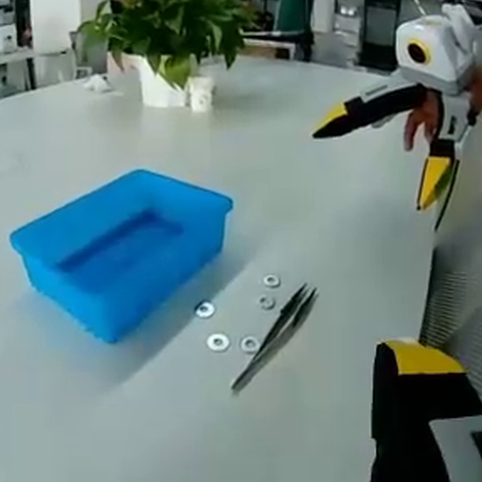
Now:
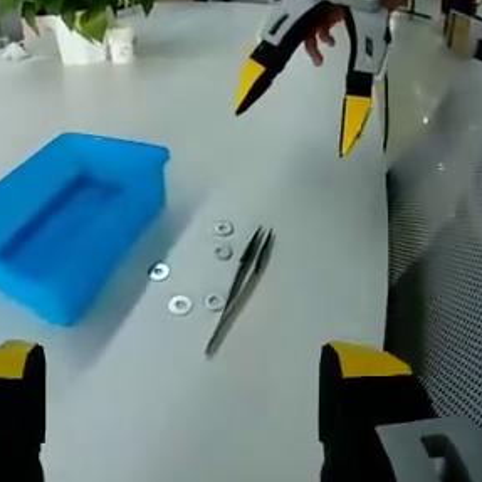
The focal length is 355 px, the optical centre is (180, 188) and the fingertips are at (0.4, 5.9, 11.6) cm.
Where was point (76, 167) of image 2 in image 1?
[144, 202]
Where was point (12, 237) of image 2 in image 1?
[74, 254]
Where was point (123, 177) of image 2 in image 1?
[186, 218]
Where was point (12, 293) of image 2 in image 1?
[66, 304]
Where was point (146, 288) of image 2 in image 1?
[190, 322]
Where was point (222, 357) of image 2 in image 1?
[248, 394]
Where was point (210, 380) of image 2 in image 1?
[238, 412]
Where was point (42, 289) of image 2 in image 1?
[94, 306]
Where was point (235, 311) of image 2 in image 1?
[268, 356]
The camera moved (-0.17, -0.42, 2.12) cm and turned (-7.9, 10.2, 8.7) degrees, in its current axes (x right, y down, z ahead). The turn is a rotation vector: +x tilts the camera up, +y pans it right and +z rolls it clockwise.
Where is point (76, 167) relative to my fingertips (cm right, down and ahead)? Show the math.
In image 1: (144, 202)
Lens distortion: small
Corrected for the turn = (144, 202) rotated by (7.9, -10.2, -8.7) degrees = (77, 163)
Disparity in y = 163 - 167 = -4 px, too small to triangulate
Depth by eye ≈ 34.9 cm
Right of the camera ≈ -10.5 cm
Down from the camera ≈ -2.2 cm
From the fingertips = (right, down, depth) - fingertips = (-10.5, -2.2, 34.9) - (0.4, 5.9, 11.6) = (-10.9, -8.1, 23.3) cm
Would the fingertips close on that exact spot? no
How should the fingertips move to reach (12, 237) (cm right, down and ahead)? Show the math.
In image 1: (74, 254)
Lens distortion: too large to triangulate
Depth by eye ≈ 28.3 cm
Right of the camera ≈ -14.6 cm
Down from the camera ≈ 4.2 cm
From the fingertips = (right, down, depth) - fingertips = (-14.6, 4.2, 28.3) - (0.4, 5.9, 11.6) = (-15.0, -1.7, 16.7) cm
Would the fingertips close on that exact spot? no
